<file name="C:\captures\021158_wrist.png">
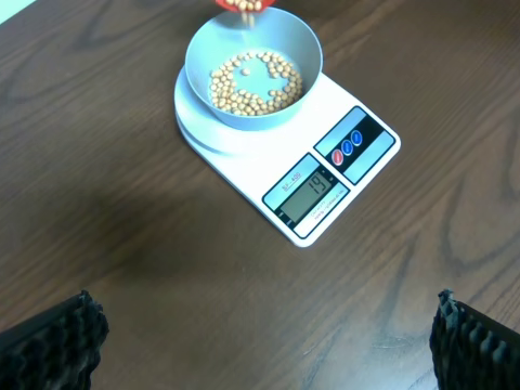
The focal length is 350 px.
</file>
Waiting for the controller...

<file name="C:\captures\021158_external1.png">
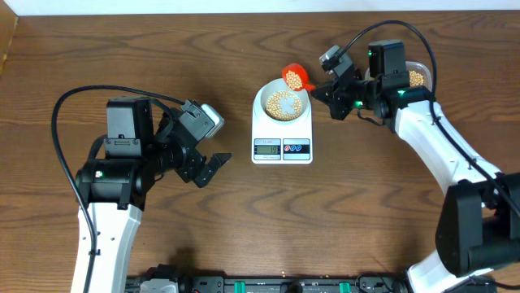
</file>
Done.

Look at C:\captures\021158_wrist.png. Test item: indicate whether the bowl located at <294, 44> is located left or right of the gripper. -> Right.
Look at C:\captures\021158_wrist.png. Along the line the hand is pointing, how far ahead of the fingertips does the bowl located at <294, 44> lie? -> Close to 11.8 inches.
